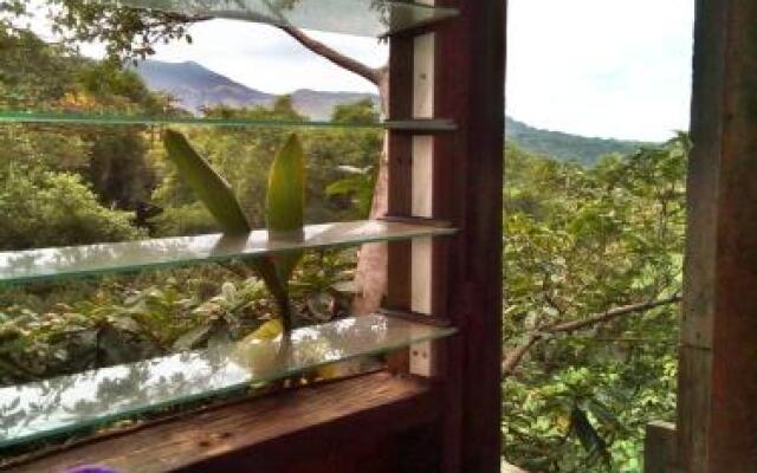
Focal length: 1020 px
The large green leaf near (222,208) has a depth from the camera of 148 centimeters.
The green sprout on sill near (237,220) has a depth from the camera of 148 centimeters.
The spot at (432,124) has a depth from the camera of 157 centimeters.
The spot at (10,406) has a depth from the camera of 130 centimeters.
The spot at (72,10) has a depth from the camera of 152 centimeters.
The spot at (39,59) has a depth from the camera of 151 centimeters.
